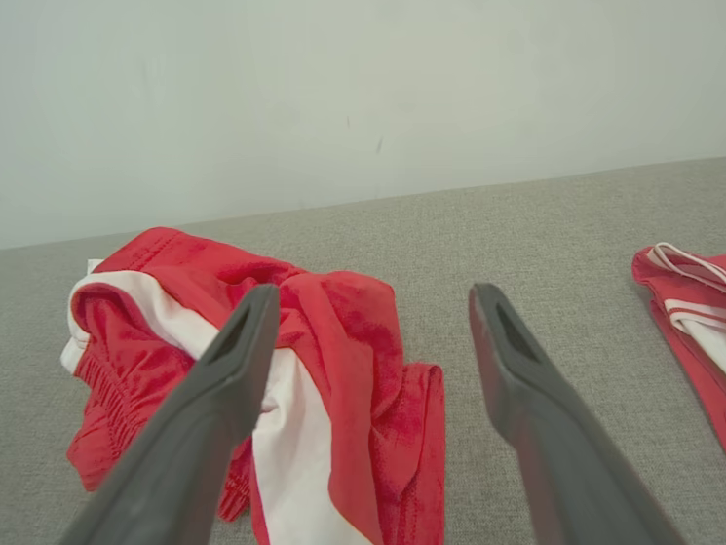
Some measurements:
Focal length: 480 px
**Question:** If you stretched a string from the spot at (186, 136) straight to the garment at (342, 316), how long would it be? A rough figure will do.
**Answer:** 47 cm

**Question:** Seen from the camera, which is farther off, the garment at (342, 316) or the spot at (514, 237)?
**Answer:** the spot at (514, 237)

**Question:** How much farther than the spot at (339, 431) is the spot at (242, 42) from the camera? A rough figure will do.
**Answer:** 34 cm

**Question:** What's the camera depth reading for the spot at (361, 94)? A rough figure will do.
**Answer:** 54 cm

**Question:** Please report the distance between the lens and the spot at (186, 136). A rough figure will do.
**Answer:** 59 cm

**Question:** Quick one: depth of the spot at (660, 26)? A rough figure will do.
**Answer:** 46 cm

